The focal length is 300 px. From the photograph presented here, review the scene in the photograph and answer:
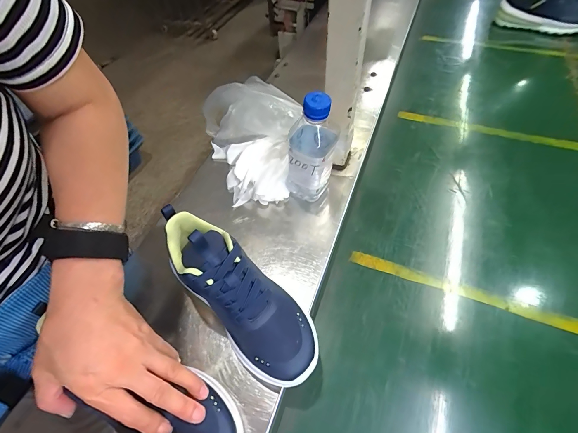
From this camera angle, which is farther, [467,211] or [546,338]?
[467,211]

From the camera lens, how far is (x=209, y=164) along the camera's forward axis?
1.784ft

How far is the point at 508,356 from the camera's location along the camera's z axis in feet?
1.146

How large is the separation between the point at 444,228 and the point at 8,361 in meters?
0.611

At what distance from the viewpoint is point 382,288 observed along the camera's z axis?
0.407m

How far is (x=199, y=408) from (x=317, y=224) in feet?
0.875

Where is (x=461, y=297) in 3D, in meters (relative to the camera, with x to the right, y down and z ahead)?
(0.225, 0.105, 0.391)

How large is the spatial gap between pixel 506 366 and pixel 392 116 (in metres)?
0.464

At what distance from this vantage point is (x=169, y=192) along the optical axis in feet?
4.593

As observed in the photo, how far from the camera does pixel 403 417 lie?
1.039 feet

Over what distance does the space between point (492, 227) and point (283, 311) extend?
1.127 ft

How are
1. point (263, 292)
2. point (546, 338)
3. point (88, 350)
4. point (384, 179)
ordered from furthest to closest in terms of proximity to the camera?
point (384, 179), point (546, 338), point (263, 292), point (88, 350)

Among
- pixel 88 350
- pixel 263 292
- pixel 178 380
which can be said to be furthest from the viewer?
pixel 263 292

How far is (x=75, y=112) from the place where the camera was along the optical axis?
26.2 centimetres

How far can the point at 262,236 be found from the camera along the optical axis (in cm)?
43.4

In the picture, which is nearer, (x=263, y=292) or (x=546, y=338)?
(x=263, y=292)

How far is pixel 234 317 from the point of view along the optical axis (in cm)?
30.5

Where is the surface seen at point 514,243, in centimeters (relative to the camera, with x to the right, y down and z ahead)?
(32.0, 3.8, 42.7)

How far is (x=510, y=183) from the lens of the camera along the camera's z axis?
0.486 metres

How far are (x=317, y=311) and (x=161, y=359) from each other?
0.203m

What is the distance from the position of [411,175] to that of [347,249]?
0.193m

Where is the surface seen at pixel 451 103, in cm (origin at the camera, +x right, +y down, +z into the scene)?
(32.8, -22.8, 60.7)
